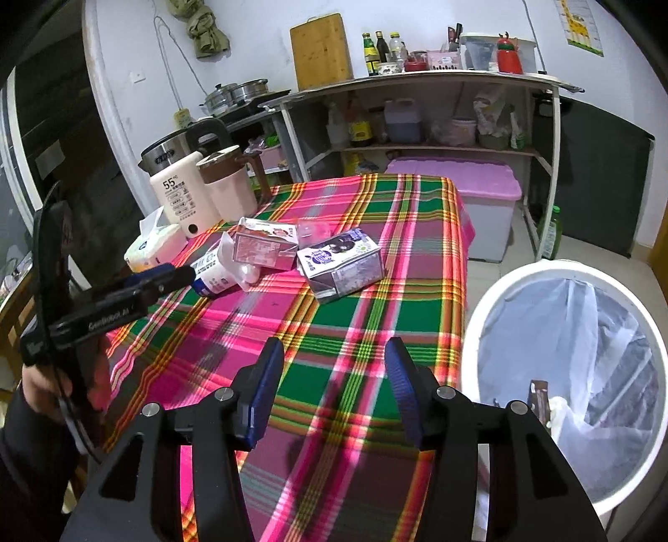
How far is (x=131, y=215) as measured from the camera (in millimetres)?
1211

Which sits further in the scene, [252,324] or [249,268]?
[249,268]

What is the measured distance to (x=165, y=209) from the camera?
0.419 m

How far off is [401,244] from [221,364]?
0.226 m

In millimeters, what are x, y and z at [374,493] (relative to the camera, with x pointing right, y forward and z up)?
(25, 112, -126)

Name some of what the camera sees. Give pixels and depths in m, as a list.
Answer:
- tablecloth [368, 317]: 0.218 m

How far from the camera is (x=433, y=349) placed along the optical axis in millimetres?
176

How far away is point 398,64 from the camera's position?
0.723 metres

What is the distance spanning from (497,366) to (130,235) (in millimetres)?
1860

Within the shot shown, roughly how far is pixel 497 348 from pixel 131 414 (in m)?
0.383

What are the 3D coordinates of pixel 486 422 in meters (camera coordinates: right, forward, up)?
(0.050, 0.063, -0.046)

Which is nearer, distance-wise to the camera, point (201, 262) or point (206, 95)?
point (201, 262)

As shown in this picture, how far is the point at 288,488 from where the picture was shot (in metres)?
0.123

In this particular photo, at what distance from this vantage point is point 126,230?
1245 millimetres

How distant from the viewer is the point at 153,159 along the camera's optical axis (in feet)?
1.186

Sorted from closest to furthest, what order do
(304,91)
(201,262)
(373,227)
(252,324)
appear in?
(252,324), (201,262), (373,227), (304,91)

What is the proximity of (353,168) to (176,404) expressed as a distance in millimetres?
1297

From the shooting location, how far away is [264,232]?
0.279 m
